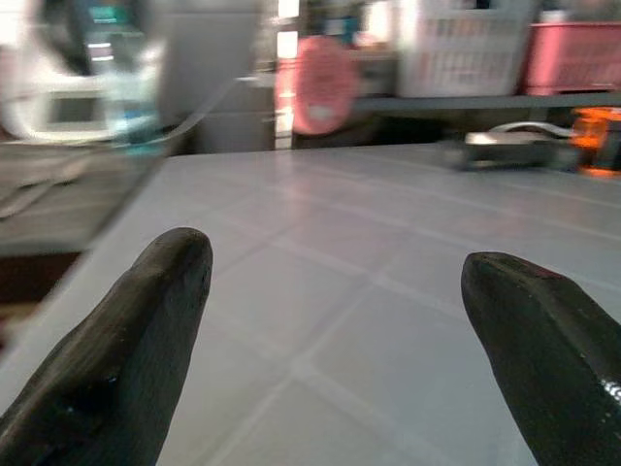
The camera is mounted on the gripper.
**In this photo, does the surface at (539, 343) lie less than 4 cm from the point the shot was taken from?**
nope

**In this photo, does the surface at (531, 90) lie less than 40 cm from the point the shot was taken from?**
nope

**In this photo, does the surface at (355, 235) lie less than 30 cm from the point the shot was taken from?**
nope

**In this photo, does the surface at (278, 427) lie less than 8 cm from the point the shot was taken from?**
nope

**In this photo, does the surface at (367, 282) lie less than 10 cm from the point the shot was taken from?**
nope

